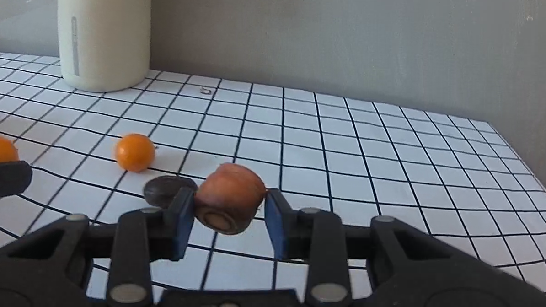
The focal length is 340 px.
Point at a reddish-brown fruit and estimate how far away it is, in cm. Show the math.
Location: (230, 198)
Endpoints: (212, 229), (244, 167)
Apparent size = √((244 − 212)² + (229 − 167)²) = 70 px
Real size ≈ 3.0 cm
Depth = focal length × real size ÷ apparent size = 340 × 3.0 ÷ 70 = 14.6 cm
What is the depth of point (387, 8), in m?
0.457
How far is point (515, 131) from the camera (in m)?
0.489
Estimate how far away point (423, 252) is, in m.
0.071
